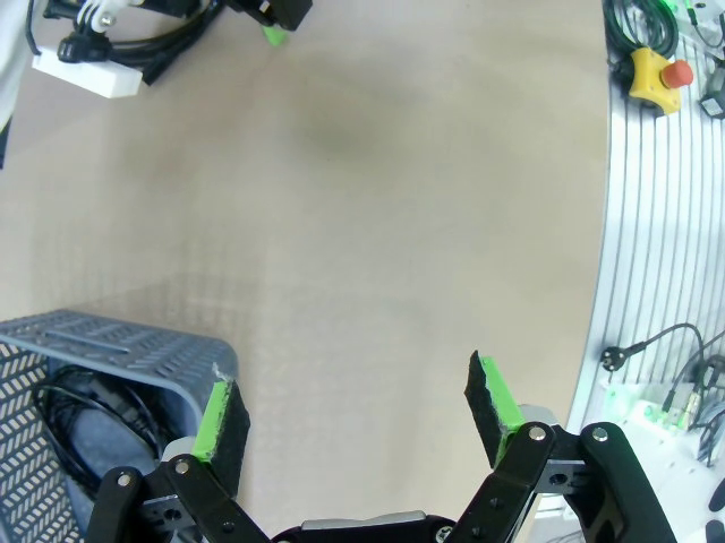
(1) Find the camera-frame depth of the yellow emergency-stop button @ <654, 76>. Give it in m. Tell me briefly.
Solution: 0.413 m or so.
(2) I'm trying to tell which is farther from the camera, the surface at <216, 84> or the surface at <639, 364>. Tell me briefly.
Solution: Looks like the surface at <639, 364>.
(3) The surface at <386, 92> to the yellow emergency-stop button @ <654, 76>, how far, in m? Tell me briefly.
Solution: About 0.411 m, straight-line.
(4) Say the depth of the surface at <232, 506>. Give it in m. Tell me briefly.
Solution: It's about 0.073 m away.
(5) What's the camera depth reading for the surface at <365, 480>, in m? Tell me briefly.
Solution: About 0.350 m from the camera.
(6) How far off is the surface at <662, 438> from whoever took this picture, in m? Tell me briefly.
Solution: I'd say 0.428 m.
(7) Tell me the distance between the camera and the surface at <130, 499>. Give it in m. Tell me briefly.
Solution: 0.075 m from the camera.
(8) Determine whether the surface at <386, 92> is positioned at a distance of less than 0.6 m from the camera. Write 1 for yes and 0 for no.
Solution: 1
